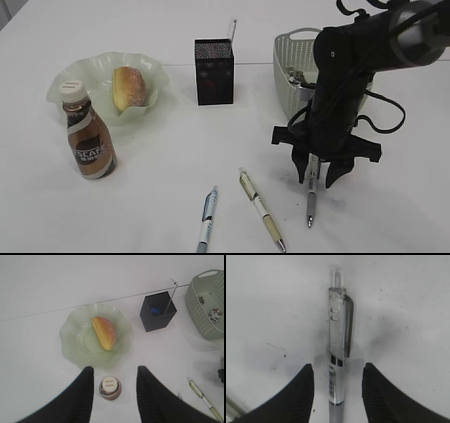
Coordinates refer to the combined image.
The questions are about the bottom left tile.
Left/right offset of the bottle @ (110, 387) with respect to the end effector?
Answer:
8 mm to the left
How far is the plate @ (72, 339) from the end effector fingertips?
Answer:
430 mm
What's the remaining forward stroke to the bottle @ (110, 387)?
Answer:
185 mm
